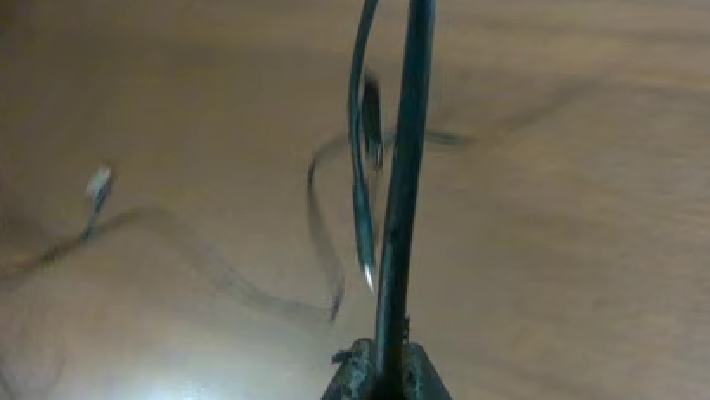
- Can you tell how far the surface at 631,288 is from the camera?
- approx. 38.3 cm
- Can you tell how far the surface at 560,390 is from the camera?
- approx. 39.6 cm
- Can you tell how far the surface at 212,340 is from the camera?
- approx. 52.9 cm
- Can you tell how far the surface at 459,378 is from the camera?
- approx. 42.7 cm
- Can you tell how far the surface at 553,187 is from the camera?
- approx. 41.3 cm
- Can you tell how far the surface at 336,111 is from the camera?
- approx. 50.2 cm
